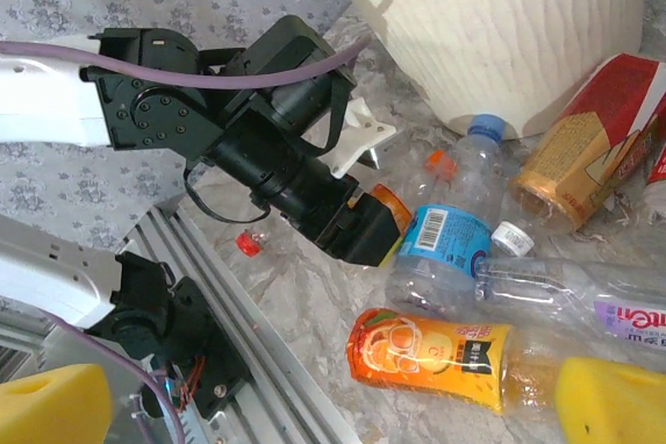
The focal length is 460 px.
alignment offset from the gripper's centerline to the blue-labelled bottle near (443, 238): 92 millimeters to the right, 103 millimeters down
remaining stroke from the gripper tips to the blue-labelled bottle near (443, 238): 250 millimeters
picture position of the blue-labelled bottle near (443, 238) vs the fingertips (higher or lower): higher
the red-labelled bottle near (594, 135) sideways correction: 202 millimeters to the right
